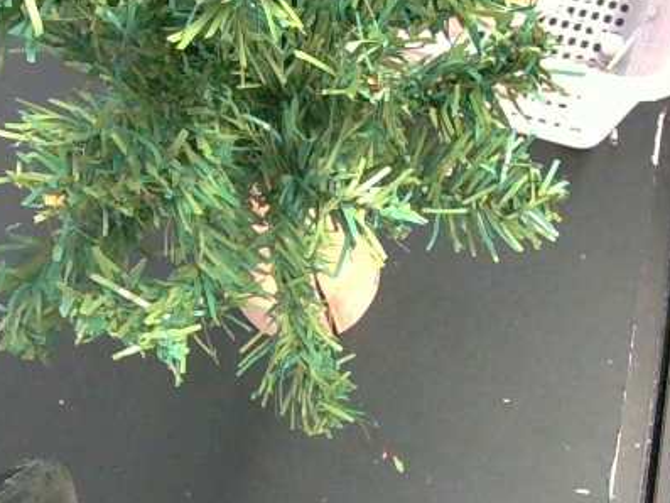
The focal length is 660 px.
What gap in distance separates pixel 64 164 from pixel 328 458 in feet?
0.811

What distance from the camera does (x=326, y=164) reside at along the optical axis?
0.613 feet

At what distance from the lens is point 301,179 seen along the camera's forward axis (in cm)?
20.1

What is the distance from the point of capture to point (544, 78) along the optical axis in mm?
207

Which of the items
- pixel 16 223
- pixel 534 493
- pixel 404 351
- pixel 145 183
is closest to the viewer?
pixel 145 183

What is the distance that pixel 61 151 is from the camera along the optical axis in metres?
0.177

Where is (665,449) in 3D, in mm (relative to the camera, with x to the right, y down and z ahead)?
(184, 110, 351)

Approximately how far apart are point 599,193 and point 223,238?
0.997 ft

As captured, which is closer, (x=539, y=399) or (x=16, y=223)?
(x=539, y=399)

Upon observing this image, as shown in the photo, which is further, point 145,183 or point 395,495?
point 395,495

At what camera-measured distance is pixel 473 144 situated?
228 millimetres

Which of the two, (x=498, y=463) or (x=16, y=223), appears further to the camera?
(x=16, y=223)

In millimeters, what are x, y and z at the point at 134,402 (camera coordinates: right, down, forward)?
(-119, 90, 402)

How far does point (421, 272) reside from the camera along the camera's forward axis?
418 mm

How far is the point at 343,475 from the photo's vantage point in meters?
0.365

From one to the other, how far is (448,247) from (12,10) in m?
0.310

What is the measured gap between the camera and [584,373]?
0.373m

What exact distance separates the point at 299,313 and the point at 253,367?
168 mm

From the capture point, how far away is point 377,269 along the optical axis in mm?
411

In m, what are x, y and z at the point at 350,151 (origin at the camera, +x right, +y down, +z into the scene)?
(0.005, -0.028, 0.187)

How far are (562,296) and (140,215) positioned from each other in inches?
11.30

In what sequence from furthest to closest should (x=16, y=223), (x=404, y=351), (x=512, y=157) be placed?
(x=16, y=223), (x=404, y=351), (x=512, y=157)

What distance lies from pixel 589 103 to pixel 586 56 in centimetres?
12.6
